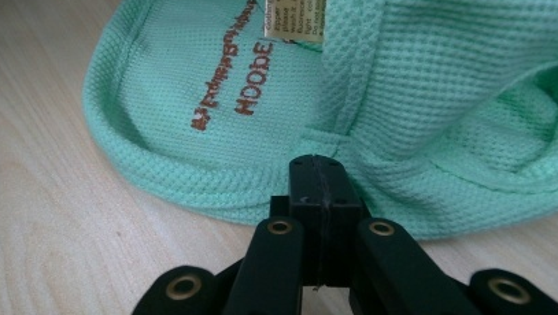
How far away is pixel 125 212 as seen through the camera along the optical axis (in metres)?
0.119

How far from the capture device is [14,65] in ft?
0.524

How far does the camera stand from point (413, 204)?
0.286 feet

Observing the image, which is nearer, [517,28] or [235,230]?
[517,28]

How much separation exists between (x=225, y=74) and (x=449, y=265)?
0.400 ft

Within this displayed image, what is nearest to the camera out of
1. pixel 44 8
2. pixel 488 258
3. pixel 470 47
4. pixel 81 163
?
pixel 470 47

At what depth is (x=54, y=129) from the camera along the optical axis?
0.139 metres

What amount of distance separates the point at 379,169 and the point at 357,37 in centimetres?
3.8

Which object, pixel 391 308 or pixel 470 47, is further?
pixel 470 47

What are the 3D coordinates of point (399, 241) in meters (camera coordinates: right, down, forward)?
(0.026, 0.018, 0.063)

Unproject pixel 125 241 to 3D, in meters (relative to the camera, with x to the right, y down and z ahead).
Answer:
(-0.059, 0.032, 0.114)

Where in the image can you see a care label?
(295,14)

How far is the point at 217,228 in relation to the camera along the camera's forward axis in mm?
114

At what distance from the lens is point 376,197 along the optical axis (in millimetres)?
92

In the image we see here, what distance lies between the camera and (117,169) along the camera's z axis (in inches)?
4.93

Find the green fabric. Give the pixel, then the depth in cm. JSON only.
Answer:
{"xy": [439, 76], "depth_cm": 8.3}

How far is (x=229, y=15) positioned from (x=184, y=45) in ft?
0.098

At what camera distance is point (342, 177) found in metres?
0.083

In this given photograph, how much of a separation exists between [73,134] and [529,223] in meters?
0.191
